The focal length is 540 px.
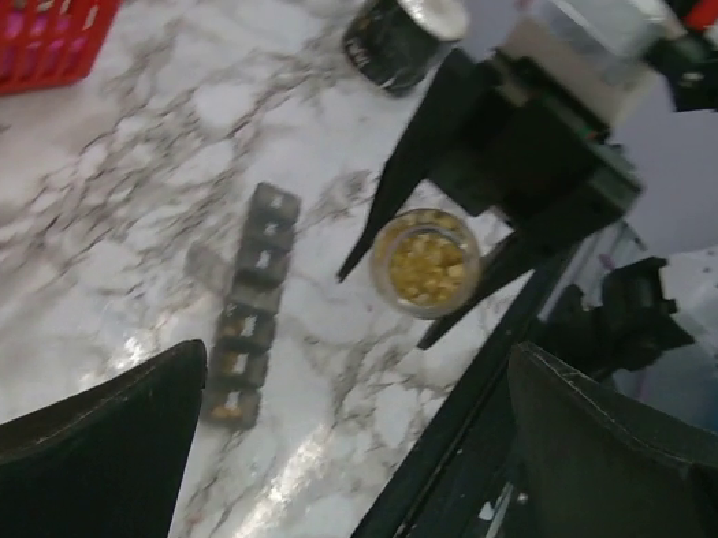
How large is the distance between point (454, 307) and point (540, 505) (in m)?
0.136

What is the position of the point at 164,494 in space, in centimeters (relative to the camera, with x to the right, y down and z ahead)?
(-4.4, 5.1, 12.0)

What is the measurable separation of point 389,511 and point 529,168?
0.290 meters

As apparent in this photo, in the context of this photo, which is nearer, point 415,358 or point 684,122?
point 415,358

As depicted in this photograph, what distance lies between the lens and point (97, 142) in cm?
40.9

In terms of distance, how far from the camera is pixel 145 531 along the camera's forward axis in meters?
0.111

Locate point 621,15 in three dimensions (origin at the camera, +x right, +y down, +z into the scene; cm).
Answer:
(8.0, -7.7, 16.1)

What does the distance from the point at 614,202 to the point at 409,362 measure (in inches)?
11.49

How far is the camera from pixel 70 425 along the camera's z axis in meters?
0.088

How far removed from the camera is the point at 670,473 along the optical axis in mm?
66

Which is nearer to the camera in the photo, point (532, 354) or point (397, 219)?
point (532, 354)

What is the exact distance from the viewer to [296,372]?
0.414 metres

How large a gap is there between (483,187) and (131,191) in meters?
0.268

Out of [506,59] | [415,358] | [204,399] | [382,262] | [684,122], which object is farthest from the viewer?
[684,122]

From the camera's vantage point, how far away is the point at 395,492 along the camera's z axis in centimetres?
41.6

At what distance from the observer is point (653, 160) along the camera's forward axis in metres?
0.716

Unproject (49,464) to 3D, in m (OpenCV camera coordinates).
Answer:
(-0.046, 0.029, 0.080)

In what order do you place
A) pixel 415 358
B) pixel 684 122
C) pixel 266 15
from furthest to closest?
pixel 684 122 > pixel 266 15 > pixel 415 358

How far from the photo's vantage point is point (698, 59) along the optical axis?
164mm

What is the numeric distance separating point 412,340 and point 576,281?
293 millimetres

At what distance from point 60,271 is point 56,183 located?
0.067 metres

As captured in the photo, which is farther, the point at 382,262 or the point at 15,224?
the point at 15,224

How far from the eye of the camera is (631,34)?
162 mm
